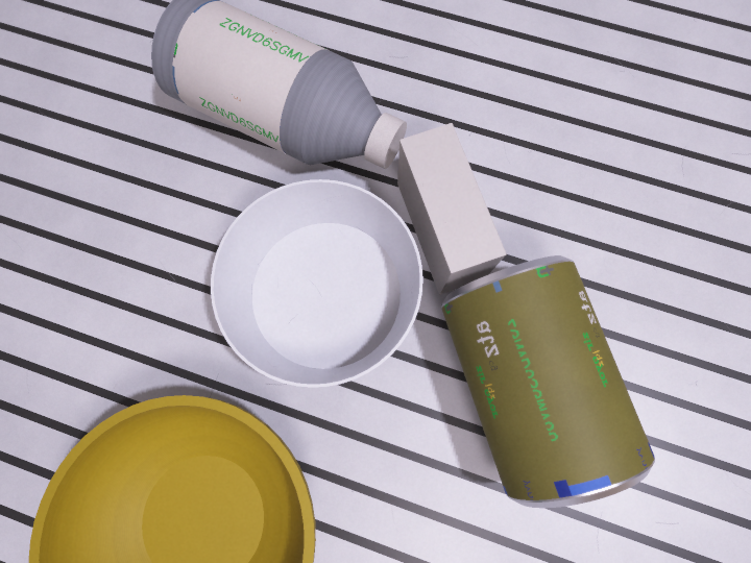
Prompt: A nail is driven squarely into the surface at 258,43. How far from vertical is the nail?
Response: 8 deg

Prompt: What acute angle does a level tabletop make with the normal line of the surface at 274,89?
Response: 64 deg

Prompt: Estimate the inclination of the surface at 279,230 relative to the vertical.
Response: 15 deg

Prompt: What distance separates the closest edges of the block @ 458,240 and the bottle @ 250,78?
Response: 0.6 centimeters

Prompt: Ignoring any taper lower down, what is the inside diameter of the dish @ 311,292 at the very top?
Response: 11.1 centimeters

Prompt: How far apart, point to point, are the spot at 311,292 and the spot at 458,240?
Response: 10.2 centimeters

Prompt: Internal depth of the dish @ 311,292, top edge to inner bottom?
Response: 4.2 centimeters

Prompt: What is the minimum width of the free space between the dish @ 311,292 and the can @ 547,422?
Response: 1.3 centimeters

